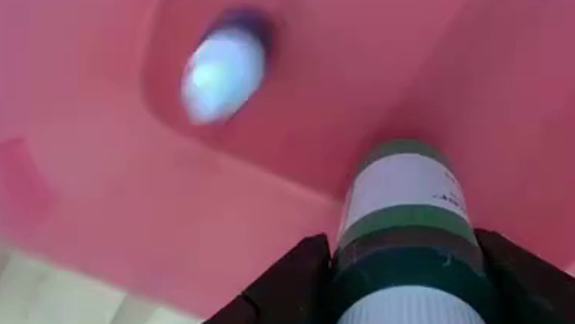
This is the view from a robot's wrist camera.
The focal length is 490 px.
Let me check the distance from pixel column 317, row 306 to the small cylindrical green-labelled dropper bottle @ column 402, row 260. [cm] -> 1.6 centimetres.
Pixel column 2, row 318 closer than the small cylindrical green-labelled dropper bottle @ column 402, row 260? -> No.
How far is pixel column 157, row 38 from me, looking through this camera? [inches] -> 6.6 inches.
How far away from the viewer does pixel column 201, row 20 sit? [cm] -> 16.1 centimetres.
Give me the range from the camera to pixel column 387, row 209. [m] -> 0.094 metres.
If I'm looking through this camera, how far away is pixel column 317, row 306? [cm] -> 8.0 centimetres.
